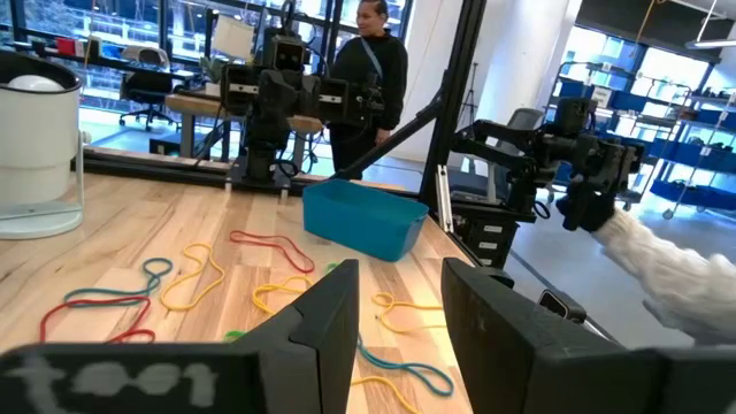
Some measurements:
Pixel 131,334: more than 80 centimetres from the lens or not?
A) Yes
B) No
B
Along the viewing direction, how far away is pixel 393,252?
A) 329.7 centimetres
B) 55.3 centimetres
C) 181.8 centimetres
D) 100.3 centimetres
B
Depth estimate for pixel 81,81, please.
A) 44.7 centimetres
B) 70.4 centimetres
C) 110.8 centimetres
A
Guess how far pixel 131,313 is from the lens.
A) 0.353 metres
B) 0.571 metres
A
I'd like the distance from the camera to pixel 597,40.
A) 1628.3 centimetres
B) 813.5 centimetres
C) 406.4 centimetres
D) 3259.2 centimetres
C
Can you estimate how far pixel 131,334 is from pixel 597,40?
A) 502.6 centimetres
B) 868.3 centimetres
A
